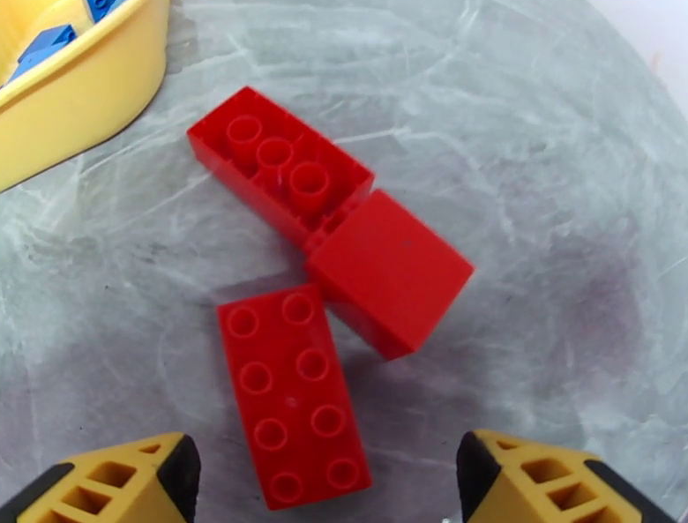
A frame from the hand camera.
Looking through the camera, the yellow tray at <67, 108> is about 10.3 cm away.
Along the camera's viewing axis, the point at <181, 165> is 14.0 cm out.
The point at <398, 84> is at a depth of 16.8 cm.
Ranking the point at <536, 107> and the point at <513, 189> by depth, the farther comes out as the point at <536, 107>.
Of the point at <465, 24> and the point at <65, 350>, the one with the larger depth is the point at <465, 24>.
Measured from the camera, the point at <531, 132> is 16.9 cm away.
